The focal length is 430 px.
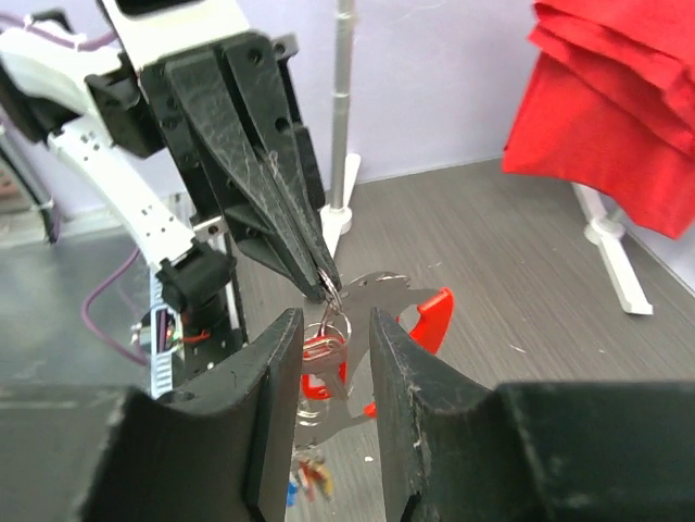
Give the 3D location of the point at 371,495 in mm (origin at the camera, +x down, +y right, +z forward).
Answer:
(266, 35, 492)

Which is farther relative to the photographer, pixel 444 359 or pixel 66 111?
pixel 444 359

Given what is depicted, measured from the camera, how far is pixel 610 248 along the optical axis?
2.366 feet

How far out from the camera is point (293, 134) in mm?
202

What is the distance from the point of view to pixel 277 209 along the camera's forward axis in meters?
0.19

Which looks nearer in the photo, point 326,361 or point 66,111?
point 326,361

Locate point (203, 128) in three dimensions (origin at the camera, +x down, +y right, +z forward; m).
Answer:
(-0.060, -0.061, 0.186)

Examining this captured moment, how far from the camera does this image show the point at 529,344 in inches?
24.52

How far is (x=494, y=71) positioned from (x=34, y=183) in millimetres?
862

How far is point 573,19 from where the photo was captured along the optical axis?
534 mm

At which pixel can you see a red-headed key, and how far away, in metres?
(327, 368), 0.196 metres

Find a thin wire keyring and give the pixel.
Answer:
(335, 293)

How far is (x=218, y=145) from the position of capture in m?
0.19

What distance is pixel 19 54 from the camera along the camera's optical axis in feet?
1.27

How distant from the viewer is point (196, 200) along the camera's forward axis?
233mm

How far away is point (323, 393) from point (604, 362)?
0.55 metres

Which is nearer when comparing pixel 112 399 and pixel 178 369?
pixel 112 399

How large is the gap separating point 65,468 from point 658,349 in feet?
2.52

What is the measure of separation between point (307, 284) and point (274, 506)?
10.9 cm
